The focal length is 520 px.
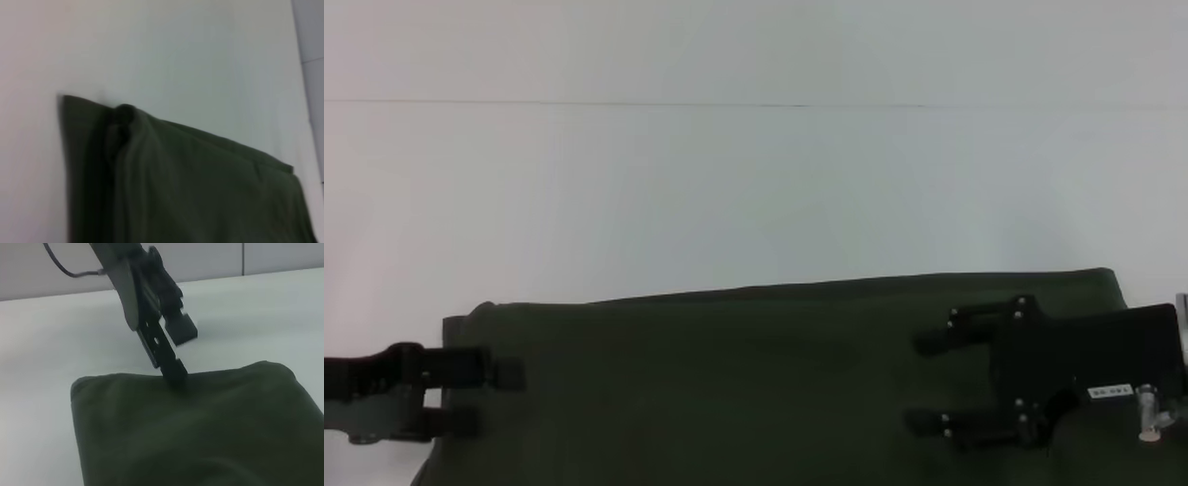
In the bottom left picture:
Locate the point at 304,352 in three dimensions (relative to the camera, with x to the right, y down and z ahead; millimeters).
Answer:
(158, -13, 576)

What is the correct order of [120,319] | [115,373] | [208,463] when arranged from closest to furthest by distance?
[208,463] → [115,373] → [120,319]

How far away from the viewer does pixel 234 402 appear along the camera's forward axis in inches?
18.66

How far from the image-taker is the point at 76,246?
76.2 cm

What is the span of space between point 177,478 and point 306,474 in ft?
0.32

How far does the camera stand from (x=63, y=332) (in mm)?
673

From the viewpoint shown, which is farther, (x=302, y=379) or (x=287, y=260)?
(x=287, y=260)

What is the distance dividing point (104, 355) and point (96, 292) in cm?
20.7

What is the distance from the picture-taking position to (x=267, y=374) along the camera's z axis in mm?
523

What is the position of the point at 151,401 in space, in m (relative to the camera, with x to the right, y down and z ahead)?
(-0.010, 0.034, 0.491)

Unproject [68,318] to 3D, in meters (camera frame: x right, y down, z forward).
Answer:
(-0.123, -0.059, 0.710)

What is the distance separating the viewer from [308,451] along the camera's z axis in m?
0.41

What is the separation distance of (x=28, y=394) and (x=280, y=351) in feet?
0.90

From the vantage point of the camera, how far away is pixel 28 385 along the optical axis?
0.56 m

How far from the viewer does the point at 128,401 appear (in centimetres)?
49.2

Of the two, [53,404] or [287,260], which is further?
[287,260]

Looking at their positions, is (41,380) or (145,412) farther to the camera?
(41,380)

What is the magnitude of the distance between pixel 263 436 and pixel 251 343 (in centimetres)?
19.8

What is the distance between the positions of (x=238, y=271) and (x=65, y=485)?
20.36 inches

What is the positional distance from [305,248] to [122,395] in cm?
46.5

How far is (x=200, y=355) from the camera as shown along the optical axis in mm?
593

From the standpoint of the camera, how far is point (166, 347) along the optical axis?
51.9cm

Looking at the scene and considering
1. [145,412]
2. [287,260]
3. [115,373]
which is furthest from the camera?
[287,260]
